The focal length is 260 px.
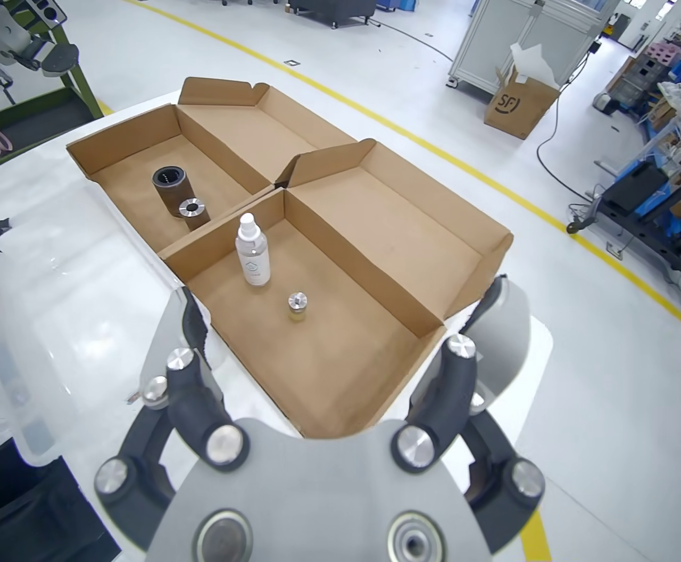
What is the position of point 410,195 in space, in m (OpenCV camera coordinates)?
(0.156, -0.150, 0.497)

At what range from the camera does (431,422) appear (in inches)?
2.44

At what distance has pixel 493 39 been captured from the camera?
194.3 centimetres

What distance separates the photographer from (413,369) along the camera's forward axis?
0.29 m

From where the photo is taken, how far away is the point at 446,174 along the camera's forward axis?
1678 mm

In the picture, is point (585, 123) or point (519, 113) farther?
point (585, 123)

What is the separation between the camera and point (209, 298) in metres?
0.37

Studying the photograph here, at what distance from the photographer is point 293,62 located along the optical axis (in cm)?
228.4

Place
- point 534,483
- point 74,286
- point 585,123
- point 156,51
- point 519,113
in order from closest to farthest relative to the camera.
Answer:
point 534,483 < point 74,286 < point 519,113 < point 156,51 < point 585,123

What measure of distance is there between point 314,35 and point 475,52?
5.760 feet

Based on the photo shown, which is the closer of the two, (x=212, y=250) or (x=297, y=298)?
(x=297, y=298)

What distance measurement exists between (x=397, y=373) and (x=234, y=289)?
10.45 inches

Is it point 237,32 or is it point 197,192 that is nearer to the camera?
point 197,192

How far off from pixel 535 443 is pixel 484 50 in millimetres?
2874

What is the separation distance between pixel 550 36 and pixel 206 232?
293.7 centimetres

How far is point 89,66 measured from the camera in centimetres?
195.7

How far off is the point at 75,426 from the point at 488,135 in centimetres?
272.2

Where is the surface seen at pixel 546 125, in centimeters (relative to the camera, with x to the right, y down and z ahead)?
(210.9, -142.3, 230.0)

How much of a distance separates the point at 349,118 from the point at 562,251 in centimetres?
169.2

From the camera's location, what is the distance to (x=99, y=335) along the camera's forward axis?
332 millimetres

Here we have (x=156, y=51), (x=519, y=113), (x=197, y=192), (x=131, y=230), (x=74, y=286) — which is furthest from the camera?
(x=156, y=51)

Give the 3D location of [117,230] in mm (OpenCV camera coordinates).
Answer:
(-356, -67, 410)

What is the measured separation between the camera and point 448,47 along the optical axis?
3023 mm
